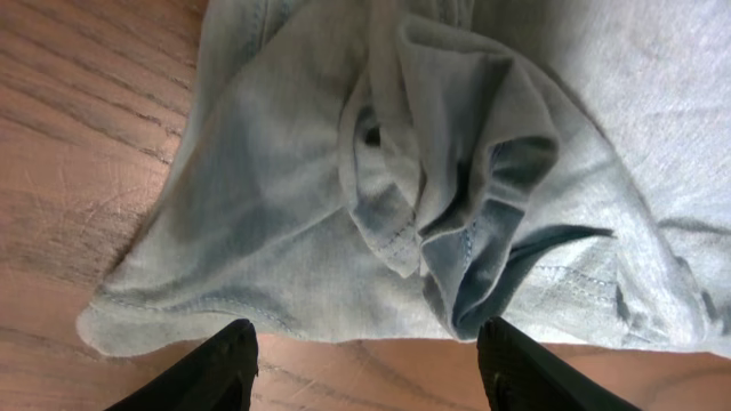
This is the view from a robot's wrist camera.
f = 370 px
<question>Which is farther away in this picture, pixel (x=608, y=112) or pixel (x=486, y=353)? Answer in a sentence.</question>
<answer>Of the pair pixel (x=608, y=112) and pixel (x=486, y=353), the one farther out is pixel (x=608, y=112).</answer>
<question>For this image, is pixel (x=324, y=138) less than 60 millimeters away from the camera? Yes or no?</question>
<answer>No</answer>
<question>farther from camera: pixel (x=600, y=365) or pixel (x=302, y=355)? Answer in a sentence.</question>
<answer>Seen from the camera, of pixel (x=600, y=365) and pixel (x=302, y=355) the further one is pixel (x=600, y=365).</answer>
